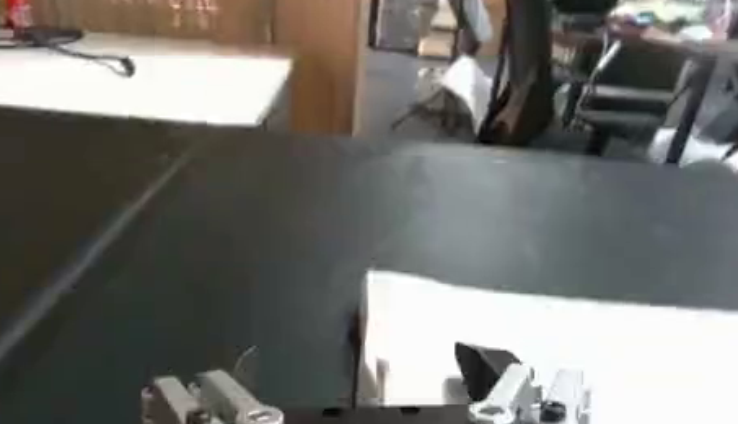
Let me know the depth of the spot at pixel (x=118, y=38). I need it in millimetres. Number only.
1189
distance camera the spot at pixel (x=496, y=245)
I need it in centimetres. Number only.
39.0
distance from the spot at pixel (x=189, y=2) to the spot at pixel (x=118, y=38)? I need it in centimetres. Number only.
19.2
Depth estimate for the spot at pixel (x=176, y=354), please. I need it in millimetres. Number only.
261
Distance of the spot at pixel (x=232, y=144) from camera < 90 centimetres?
Yes
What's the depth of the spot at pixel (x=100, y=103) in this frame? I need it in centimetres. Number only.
69.4
